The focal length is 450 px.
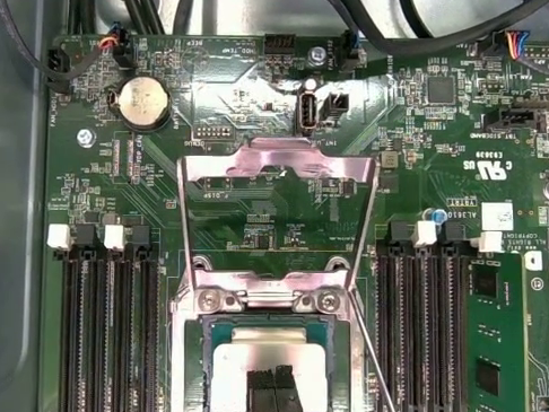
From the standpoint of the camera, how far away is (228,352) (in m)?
0.168

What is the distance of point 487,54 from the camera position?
0.193 m

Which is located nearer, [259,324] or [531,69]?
[259,324]

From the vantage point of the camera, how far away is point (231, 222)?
180 mm

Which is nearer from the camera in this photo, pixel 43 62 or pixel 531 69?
pixel 43 62

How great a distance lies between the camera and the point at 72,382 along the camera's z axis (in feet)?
0.552

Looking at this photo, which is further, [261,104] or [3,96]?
[261,104]

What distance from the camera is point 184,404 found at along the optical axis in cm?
17.2

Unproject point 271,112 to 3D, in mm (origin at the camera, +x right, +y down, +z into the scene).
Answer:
(-1, -38, 185)

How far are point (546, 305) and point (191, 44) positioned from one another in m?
0.181

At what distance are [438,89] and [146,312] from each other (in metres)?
0.150

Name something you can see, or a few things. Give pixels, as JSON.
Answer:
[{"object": "cpu cover", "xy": [278, 163]}]

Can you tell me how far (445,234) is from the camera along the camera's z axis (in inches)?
6.66

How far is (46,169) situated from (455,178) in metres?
0.167

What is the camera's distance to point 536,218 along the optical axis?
191 millimetres

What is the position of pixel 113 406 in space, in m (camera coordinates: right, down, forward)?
(-0.062, 0.078, 0.169)

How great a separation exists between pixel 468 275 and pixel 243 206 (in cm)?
9.1

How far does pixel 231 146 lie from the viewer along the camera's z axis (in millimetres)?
182
